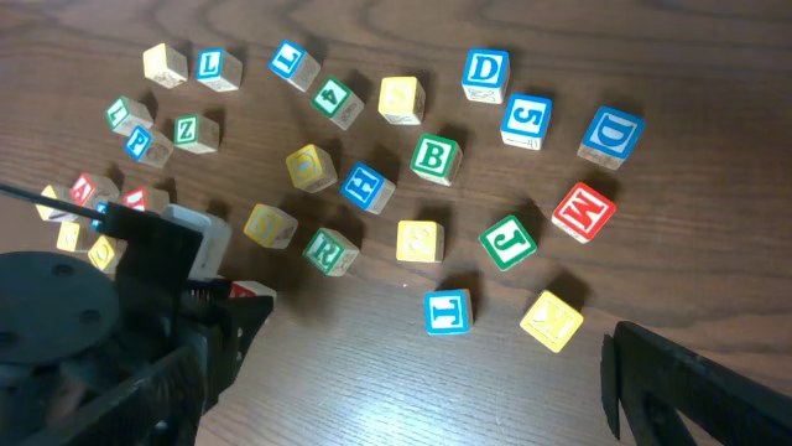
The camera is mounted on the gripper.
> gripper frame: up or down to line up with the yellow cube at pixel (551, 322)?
down
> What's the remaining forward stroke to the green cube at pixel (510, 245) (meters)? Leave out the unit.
0.178
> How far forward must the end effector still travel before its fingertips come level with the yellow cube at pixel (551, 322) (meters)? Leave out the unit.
0.144
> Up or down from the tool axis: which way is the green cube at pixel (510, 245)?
down
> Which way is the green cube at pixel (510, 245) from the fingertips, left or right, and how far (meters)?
right 0.082
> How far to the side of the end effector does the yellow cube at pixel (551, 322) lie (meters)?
right 0.105
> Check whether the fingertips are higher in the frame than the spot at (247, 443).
yes
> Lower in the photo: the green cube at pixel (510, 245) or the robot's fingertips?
the robot's fingertips
